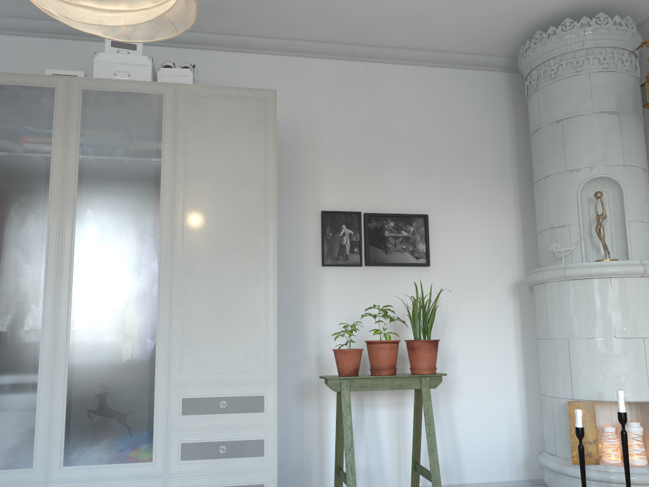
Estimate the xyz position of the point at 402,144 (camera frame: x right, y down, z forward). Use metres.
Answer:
(0.51, -0.71, 3.64)

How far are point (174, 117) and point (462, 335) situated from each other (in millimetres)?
2133

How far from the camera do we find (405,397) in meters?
3.40

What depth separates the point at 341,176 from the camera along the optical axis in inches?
139

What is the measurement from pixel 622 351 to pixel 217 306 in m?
2.04

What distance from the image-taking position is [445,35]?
3501 mm

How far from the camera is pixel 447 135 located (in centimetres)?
370

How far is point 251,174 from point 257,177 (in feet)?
0.10

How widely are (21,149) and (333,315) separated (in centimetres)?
379

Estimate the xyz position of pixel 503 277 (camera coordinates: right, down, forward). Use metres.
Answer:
(1.16, 0.15, 3.63)

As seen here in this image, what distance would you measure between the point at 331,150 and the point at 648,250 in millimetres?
1884

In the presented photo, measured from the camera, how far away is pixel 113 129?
5450 millimetres

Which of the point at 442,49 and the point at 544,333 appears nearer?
the point at 544,333

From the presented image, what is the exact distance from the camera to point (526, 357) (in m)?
3.57

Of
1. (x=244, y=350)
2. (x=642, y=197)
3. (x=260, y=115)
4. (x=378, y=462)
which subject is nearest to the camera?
(x=244, y=350)

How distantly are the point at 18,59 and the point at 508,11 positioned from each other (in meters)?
2.87

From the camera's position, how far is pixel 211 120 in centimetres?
268

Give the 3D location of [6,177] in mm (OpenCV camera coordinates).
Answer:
(-3076, -733, 5427)

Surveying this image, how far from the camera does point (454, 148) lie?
3697 mm

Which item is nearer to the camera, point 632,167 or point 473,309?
point 632,167

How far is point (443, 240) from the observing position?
359cm

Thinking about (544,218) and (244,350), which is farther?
(544,218)

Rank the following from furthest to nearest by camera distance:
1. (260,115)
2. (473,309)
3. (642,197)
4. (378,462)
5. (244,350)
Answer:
(473,309) > (378,462) > (642,197) > (260,115) > (244,350)
